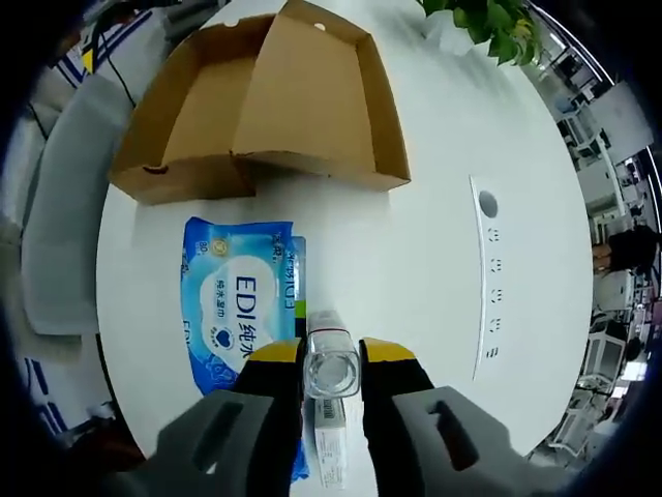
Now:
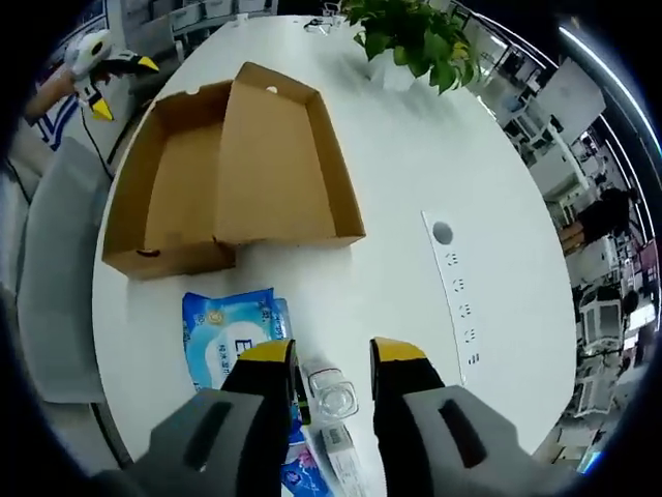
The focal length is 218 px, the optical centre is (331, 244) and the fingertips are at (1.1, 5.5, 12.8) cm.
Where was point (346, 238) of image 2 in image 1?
[388, 177]
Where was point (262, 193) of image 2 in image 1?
[295, 114]
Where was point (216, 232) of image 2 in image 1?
[233, 145]
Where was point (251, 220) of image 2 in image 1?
[278, 138]
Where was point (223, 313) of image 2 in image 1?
[229, 243]
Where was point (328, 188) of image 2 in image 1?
[372, 123]
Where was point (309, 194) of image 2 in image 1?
[351, 126]
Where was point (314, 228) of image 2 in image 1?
[354, 154]
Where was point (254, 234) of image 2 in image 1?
[280, 148]
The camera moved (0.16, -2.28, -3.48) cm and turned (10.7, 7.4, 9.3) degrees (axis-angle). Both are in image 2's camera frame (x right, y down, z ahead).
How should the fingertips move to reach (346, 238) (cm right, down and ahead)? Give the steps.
In image 1: (388, 177)
Lens distortion: too large to triangulate
Depth ≈ 23.1 cm
Right of the camera = (x - centre x) · depth / focal length = (346 - 331) · 23.1 / 218 = 1.6 cm
Down from the camera = (y - centre y) · depth / focal length = (238 - 244) · 23.1 / 218 = -0.6 cm
From the fingertips = (right, down, depth) - fingertips = (1.6, -0.6, 23.1) - (1.1, 5.5, 12.8) = (0.5, -6.1, 10.3) cm
Between the fingers? no
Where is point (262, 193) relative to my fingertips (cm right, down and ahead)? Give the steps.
In image 1: (295, 114)
Lens distortion: too large to triangulate
Depth ≈ 22.2 cm
Right of the camera ≈ -7.5 cm
Down from the camera ≈ -5.6 cm
From the fingertips = (right, down, depth) - fingertips = (-7.5, -5.6, 22.2) - (1.1, 5.5, 12.8) = (-8.6, -11.1, 9.4) cm
Between the fingers? no
